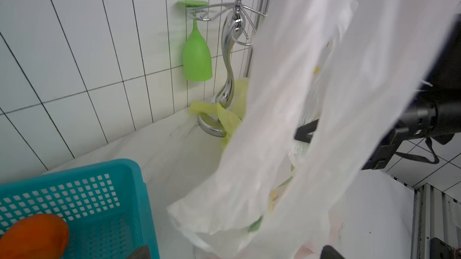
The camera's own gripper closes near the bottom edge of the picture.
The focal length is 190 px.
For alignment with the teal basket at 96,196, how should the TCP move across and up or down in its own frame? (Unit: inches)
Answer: It's 9.5 inches left and 5.5 inches down.
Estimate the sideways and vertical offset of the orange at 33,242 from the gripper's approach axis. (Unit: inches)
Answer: Move the gripper 10.8 inches left and 5.5 inches down.
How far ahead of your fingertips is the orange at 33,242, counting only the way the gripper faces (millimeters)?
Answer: About 116 millimeters.
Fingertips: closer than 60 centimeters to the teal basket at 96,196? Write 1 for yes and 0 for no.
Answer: 1
